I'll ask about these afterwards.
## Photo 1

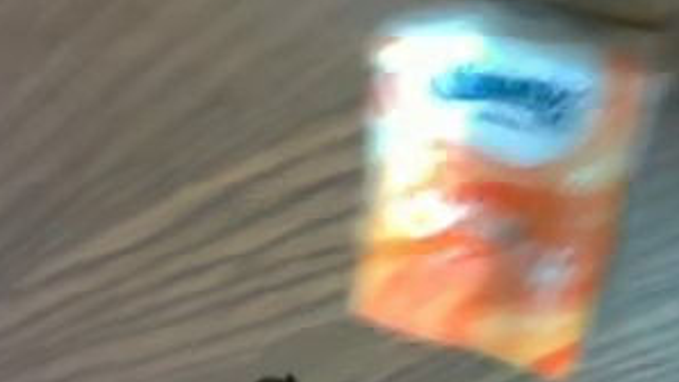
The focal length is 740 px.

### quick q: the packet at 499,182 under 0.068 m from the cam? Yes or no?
No

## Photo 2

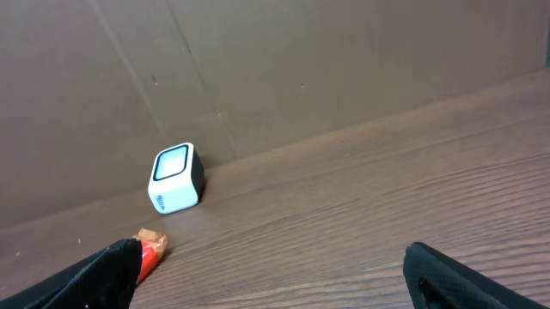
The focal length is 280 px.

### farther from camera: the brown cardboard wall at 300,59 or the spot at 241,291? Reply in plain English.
Of the two, the brown cardboard wall at 300,59 and the spot at 241,291, the farther is the brown cardboard wall at 300,59.

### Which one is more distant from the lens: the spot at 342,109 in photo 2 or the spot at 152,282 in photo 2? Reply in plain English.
From the camera's viewpoint, the farther of the spot at 342,109 in photo 2 and the spot at 152,282 in photo 2 is the spot at 342,109 in photo 2.

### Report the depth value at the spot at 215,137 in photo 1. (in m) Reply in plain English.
The image puts the spot at 215,137 in photo 1 at a depth of 0.199 m.

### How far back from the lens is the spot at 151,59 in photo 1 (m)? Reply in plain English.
Along the camera's viewing axis, the spot at 151,59 in photo 1 is 0.195 m out.

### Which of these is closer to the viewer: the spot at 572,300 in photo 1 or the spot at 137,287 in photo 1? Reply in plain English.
For the spot at 572,300 in photo 1 versus the spot at 137,287 in photo 1, closer to the camera is the spot at 572,300 in photo 1.

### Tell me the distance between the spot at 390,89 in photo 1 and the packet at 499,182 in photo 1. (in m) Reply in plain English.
Going straight from the spot at 390,89 in photo 1 to the packet at 499,182 in photo 1 covers 0.028 m.

